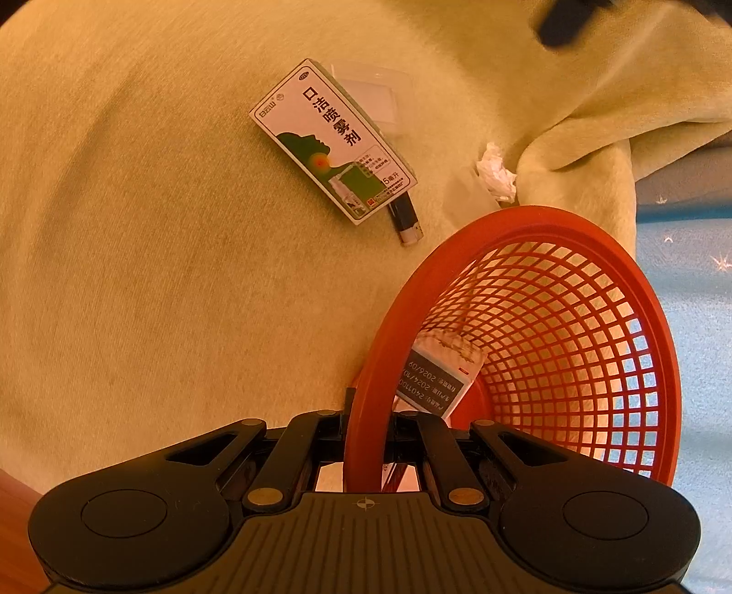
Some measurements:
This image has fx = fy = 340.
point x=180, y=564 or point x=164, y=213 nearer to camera point x=180, y=564
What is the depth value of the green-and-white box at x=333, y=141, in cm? 20.3
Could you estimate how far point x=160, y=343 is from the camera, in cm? 18.5
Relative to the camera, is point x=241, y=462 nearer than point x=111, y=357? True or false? True
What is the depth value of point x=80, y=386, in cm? 15.4
